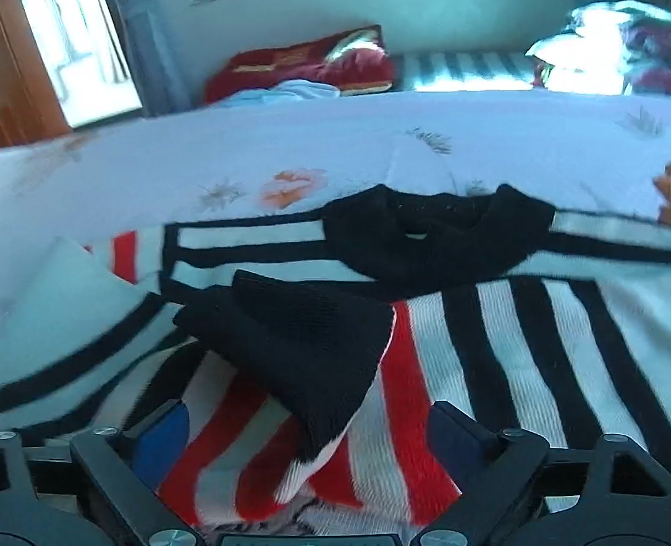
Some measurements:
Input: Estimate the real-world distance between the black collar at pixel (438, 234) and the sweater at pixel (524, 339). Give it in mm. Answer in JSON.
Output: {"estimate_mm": 97}
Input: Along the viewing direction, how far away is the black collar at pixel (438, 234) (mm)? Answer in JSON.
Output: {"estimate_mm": 284}
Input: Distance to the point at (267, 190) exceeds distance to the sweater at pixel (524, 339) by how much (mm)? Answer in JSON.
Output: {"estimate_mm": 175}
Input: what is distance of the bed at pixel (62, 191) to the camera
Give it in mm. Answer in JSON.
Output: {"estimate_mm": 479}
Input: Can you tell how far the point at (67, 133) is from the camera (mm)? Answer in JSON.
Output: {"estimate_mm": 2322}
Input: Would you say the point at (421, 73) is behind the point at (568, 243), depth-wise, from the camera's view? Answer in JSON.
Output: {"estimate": true}
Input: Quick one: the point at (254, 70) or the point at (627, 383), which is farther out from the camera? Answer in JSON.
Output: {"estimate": "point at (254, 70)"}
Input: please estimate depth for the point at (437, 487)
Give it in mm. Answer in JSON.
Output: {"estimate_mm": 159}
